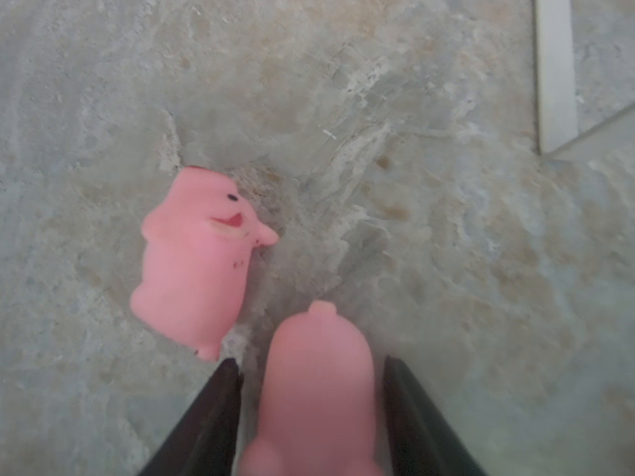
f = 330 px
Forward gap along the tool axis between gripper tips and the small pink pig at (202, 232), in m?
0.010 m
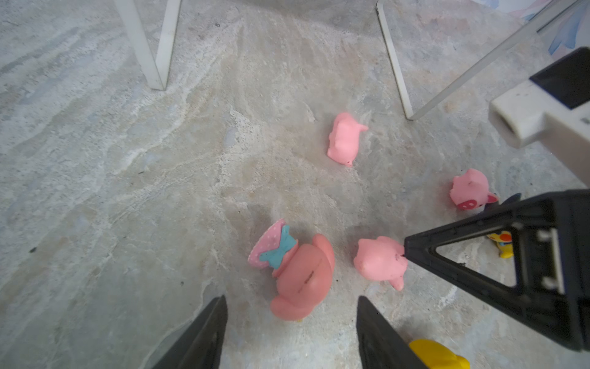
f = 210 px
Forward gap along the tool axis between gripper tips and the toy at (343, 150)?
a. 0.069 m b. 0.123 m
b.
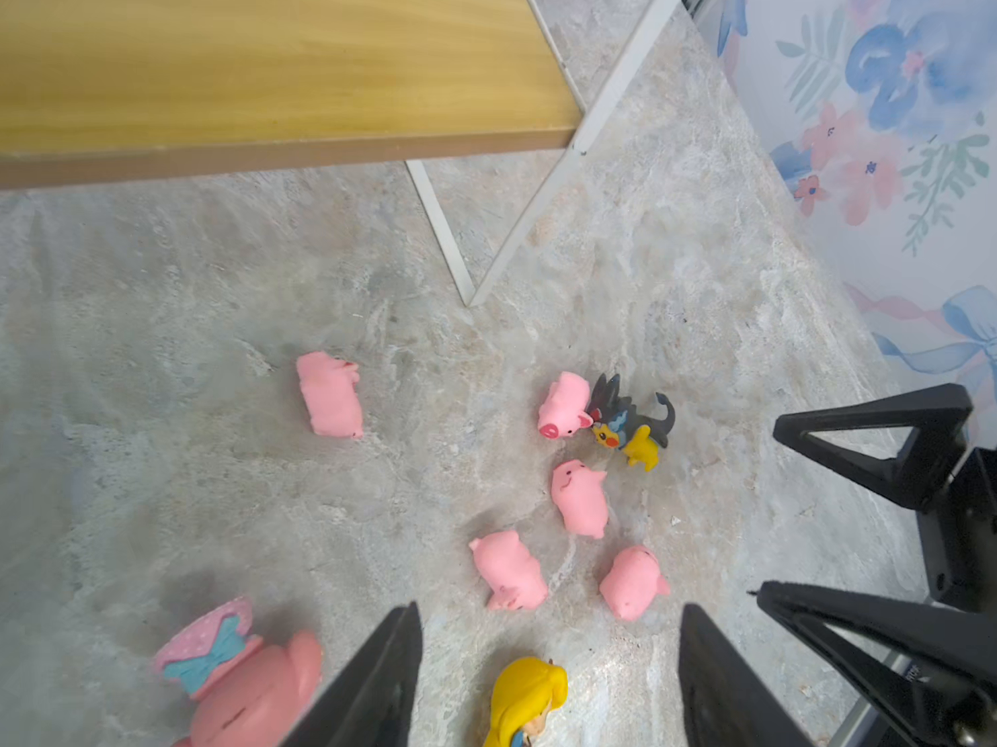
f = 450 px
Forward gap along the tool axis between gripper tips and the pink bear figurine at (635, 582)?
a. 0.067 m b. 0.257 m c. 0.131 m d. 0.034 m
c.
